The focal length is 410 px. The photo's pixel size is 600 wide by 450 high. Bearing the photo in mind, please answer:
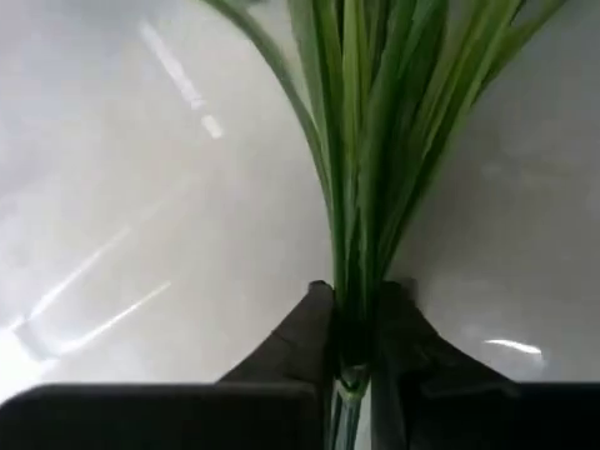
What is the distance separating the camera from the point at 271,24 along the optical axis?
0.120 metres

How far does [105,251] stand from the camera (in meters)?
0.140

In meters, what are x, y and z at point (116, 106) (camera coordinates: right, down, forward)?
(-0.060, -0.038, 0.132)

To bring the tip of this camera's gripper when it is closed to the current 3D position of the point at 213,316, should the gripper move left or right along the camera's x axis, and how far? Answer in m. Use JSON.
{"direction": "left", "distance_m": 0.041}

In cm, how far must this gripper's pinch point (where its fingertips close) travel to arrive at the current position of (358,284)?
0.8

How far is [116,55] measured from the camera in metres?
0.130

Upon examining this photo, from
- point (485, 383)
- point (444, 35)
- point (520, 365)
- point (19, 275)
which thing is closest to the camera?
point (485, 383)

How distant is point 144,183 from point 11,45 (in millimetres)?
63

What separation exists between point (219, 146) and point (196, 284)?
0.047m

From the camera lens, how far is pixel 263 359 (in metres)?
0.066

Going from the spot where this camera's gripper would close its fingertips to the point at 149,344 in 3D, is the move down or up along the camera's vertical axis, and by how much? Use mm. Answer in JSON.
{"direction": "down", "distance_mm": 22}

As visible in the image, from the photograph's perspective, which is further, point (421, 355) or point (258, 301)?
point (258, 301)

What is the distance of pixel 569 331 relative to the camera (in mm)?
121

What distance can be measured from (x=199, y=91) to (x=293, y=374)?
3.83 inches

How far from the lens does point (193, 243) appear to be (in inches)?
5.31

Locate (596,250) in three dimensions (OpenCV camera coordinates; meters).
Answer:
(0.087, 0.008, 0.117)

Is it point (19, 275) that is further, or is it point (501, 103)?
point (19, 275)

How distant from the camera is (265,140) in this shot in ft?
0.414

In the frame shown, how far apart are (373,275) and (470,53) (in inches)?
2.41

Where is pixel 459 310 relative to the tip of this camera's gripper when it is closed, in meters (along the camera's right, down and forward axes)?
(0.038, 0.007, 0.016)

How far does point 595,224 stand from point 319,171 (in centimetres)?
8.2

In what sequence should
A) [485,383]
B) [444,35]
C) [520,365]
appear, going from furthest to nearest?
[520,365]
[444,35]
[485,383]

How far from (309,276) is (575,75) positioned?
9.5 centimetres

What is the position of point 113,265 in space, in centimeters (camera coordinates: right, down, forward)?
(-6.5, 1.4, 14.1)

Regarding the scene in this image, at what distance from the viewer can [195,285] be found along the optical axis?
0.450 ft

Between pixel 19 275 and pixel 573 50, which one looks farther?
pixel 19 275

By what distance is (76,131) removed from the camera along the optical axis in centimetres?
13.5
